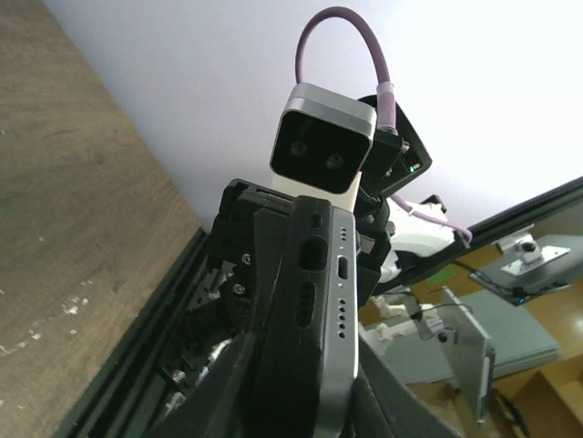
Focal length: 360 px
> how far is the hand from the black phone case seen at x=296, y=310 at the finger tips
Approximately 21 millimeters
